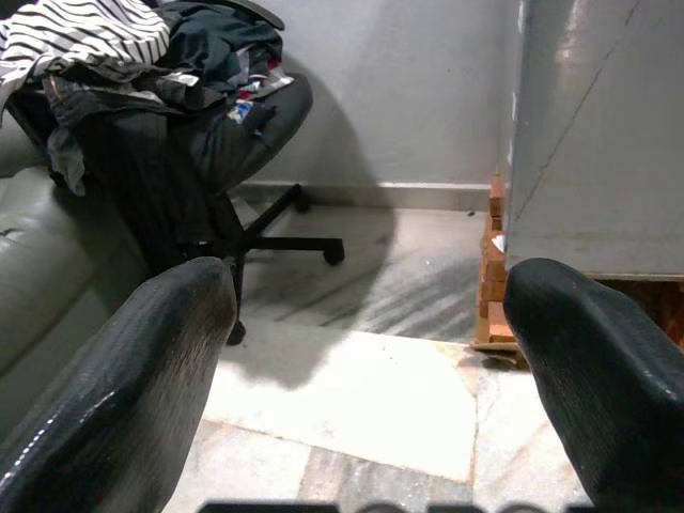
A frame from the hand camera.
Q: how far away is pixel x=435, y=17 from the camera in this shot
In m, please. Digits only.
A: 0.990
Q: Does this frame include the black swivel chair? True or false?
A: true
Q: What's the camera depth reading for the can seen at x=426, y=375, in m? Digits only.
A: no can in view
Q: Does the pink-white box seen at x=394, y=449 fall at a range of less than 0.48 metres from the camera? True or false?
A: no pink-white box in view
